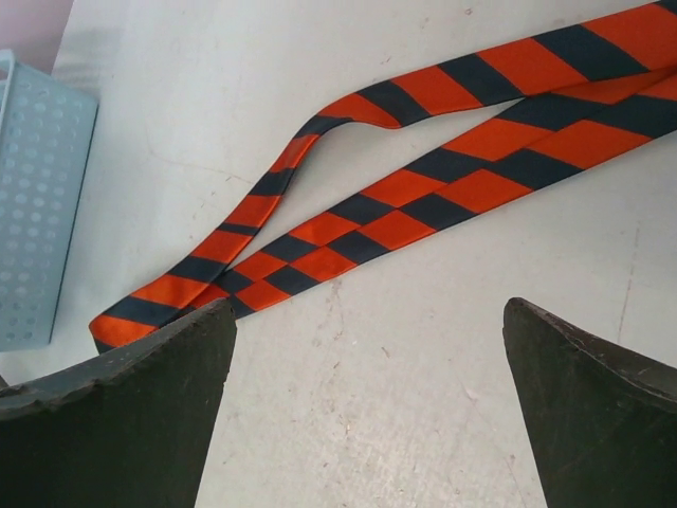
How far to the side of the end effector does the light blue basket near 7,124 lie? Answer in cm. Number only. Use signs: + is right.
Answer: -32.9
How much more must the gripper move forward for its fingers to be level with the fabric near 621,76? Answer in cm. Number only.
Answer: 12.5
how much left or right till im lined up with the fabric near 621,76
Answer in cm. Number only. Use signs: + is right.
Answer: +12.4
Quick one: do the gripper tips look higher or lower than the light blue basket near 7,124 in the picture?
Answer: lower
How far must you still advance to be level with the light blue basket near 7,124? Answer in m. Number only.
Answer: 0.272
